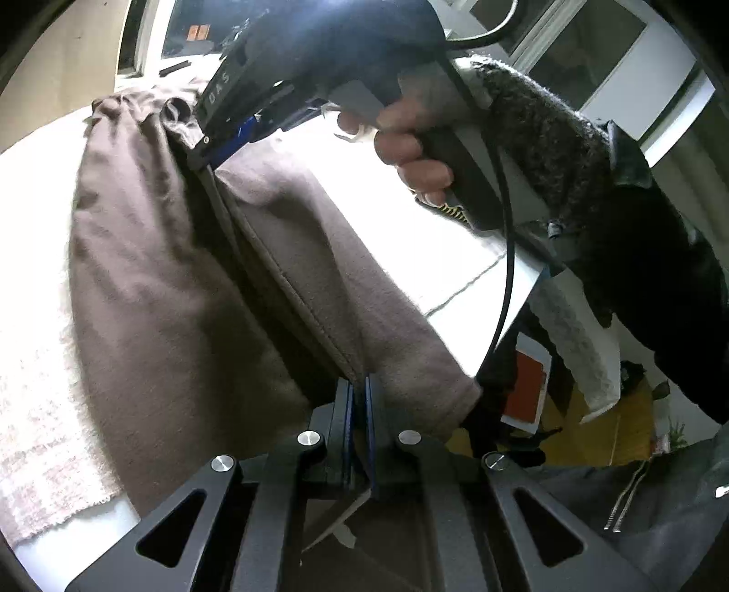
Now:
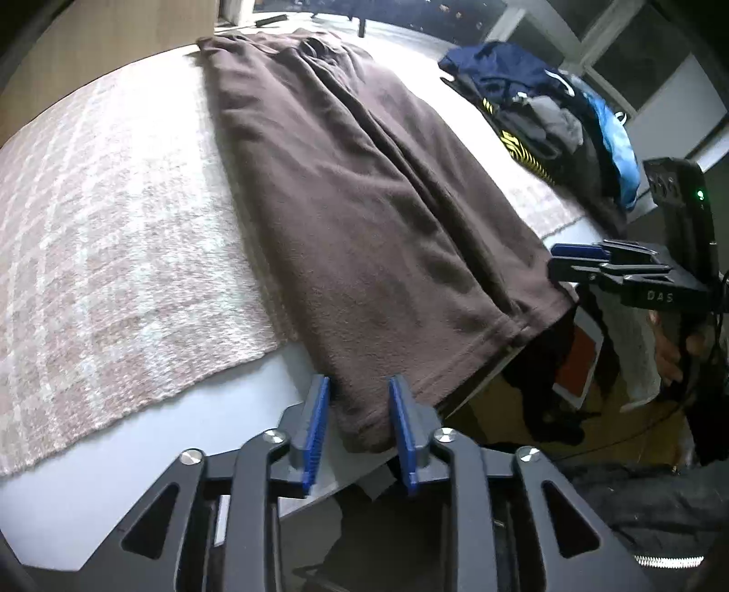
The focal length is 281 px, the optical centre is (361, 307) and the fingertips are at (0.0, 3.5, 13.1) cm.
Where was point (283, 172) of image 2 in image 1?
[99, 303]
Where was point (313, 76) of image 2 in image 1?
[163, 151]
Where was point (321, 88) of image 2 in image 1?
[166, 168]
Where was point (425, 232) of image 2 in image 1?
[249, 358]
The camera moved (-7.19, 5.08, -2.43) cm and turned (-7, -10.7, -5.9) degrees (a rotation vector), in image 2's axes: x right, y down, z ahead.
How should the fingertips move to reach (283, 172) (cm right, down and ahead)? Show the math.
Match in image 1: (99, 303)
Lens distortion: too large to triangulate
Estimated depth: about 14.7 cm
Right of the camera: about -4.6 cm
Down from the camera: about -7.9 cm
Offset = (right, down, depth) - fingertips = (-4.6, -7.9, 14.7) - (0.0, 3.5, 13.1) = (-4.6, -11.4, 1.6) cm
Between the fingers? no
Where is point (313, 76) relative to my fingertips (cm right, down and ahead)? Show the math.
Match in image 1: (163, 151)
Lens distortion: too large to triangulate
Estimated depth: about 18.7 cm
Right of the camera: about -4.3 cm
Down from the camera: about -20.9 cm
Offset = (right, down, depth) - fingertips = (-4.3, -20.9, 18.7) - (0.0, 3.5, 13.1) = (-4.3, -24.4, 5.6) cm
Between the fingers? no
